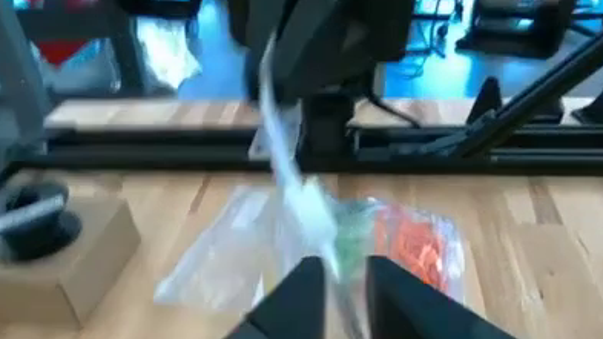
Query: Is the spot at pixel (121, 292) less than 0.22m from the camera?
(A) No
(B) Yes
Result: (A) No
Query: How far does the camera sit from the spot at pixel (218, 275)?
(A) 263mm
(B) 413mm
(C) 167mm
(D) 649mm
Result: (B) 413mm
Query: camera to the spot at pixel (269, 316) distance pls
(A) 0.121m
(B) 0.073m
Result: (B) 0.073m
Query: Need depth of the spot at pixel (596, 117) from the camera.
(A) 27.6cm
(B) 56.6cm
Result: (B) 56.6cm
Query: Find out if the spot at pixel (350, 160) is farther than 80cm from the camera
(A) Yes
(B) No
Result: (B) No
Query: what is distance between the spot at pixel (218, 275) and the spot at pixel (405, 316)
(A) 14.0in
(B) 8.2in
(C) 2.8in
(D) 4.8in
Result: (A) 14.0in
